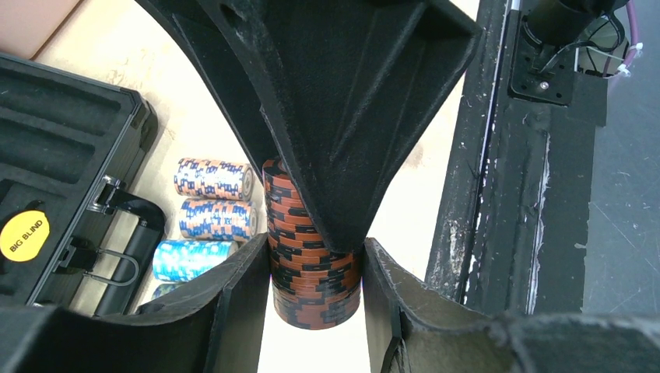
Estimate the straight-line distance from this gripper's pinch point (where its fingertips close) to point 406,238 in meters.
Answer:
0.220

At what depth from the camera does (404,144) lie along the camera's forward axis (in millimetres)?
103

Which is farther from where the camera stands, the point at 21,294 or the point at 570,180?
the point at 570,180

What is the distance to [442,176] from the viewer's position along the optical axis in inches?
14.57

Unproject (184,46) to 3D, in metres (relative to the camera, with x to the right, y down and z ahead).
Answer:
(-0.050, -0.047, 0.111)

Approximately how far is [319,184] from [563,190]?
0.360 meters

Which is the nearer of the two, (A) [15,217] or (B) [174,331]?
(B) [174,331]

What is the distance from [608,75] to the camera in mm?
398

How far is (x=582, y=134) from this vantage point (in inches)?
14.82

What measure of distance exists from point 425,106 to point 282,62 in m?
0.044

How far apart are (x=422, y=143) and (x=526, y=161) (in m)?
0.116

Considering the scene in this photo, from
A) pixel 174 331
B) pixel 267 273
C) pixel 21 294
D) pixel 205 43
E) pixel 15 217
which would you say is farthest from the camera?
pixel 15 217

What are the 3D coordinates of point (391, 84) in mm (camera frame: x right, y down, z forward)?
(17, -30, 97)

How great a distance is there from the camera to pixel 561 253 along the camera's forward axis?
338 mm

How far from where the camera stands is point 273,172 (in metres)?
0.121

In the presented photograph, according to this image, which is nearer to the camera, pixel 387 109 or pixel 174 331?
pixel 174 331

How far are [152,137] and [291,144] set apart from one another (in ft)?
1.124

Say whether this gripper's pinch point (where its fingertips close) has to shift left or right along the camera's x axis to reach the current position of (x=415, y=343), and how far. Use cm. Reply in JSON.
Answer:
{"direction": "right", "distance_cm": 2.1}

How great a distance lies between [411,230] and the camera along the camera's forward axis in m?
0.352

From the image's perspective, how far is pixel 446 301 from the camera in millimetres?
79

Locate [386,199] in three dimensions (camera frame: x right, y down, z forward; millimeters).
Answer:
(56, 12, 362)

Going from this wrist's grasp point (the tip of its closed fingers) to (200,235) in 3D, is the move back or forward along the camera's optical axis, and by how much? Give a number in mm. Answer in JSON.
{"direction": "forward", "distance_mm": 171}

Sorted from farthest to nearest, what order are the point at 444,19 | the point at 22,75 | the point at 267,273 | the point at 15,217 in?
the point at 22,75
the point at 15,217
the point at 267,273
the point at 444,19

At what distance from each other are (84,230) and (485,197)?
39.8 centimetres

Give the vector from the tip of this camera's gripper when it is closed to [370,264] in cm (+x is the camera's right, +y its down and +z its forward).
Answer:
(1.9, 0.1, -3.6)

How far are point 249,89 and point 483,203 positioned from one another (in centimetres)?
30.8

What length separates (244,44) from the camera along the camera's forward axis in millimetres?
70
